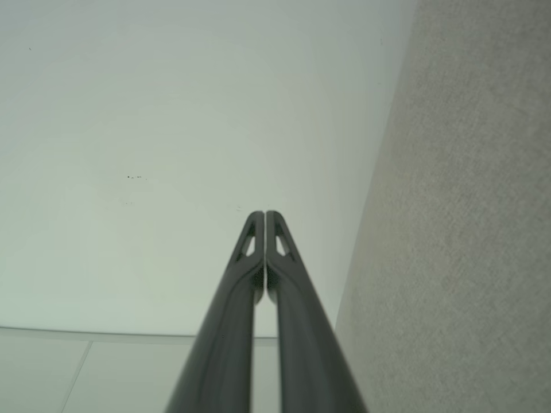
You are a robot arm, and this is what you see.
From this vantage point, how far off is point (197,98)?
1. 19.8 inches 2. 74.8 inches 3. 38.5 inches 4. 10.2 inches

1

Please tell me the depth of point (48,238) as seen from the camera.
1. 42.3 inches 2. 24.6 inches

2

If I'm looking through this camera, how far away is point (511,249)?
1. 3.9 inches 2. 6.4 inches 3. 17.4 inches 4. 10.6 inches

2

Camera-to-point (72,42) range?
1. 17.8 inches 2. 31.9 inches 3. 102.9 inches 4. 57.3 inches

1

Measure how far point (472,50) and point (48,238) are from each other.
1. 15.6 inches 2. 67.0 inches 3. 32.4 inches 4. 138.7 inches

3

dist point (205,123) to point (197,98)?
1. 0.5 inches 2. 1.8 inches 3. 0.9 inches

2

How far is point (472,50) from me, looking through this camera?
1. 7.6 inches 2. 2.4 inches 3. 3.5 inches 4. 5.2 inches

1

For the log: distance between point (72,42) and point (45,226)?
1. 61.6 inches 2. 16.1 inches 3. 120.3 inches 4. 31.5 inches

2

